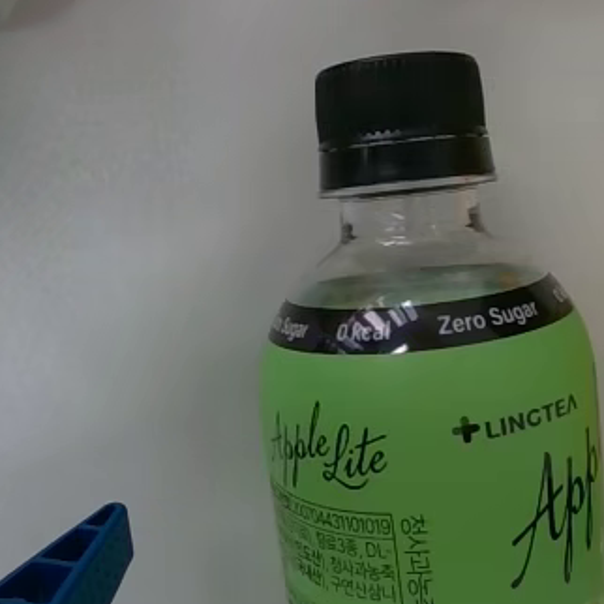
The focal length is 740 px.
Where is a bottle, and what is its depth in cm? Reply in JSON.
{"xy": [432, 434], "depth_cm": 11.1}
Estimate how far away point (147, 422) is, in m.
0.163
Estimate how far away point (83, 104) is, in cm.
15.2
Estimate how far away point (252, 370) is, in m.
0.167
